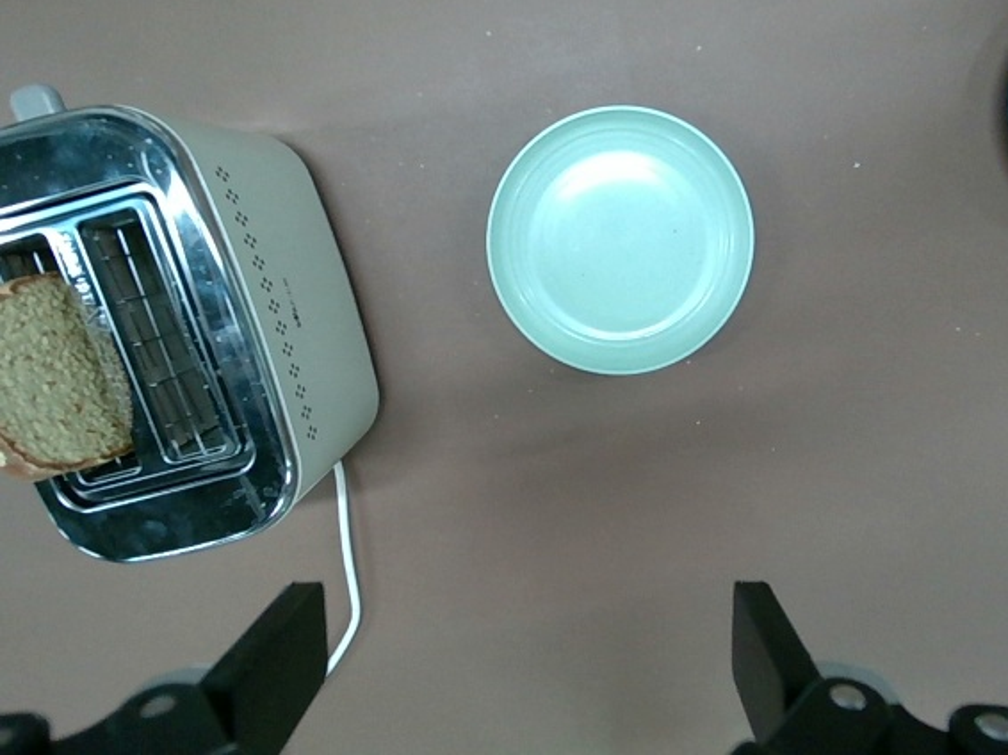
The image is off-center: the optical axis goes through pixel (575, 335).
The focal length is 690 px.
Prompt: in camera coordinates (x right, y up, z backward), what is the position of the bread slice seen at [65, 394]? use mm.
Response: (-276, -32, -369)

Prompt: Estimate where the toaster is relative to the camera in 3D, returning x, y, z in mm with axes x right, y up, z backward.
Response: (-204, 55, -360)

